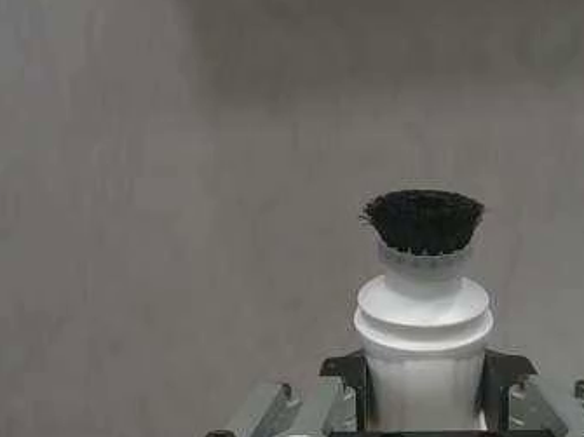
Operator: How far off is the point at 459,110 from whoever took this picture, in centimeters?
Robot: I'd estimate 45 centimeters.
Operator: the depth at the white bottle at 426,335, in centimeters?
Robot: It's about 20 centimeters away.
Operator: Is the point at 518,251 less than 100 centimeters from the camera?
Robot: yes
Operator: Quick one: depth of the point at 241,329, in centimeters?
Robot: The camera is 51 centimeters from the point at 241,329.
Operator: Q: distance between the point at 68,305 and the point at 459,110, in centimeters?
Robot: Somewhere around 31 centimeters.
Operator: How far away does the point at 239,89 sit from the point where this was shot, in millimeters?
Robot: Looks like 472 millimeters.
